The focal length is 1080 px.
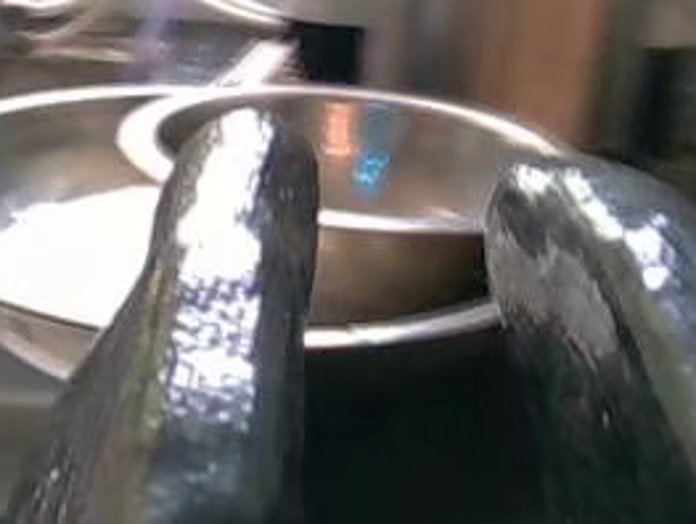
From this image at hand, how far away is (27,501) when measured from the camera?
62 millimetres

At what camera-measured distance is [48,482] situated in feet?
0.203

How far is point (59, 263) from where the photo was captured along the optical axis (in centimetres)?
28.8

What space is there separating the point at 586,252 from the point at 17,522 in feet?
0.141

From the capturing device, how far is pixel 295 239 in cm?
8.1

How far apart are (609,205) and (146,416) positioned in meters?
0.039

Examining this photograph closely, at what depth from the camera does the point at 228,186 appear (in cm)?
8.4

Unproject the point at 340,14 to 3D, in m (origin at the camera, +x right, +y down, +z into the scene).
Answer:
(-0.004, -0.125, 0.531)

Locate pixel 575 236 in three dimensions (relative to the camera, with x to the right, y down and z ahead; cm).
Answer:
(1.7, -0.2, 8.2)

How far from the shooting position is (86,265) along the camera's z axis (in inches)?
11.42

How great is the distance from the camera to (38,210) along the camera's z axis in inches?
12.09

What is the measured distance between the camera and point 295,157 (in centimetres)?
9.4

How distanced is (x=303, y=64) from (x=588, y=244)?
1.494 ft

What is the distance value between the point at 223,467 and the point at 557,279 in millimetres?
35

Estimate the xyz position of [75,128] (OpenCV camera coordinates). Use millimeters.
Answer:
(-89, -43, 340)

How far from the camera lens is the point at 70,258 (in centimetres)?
29.2
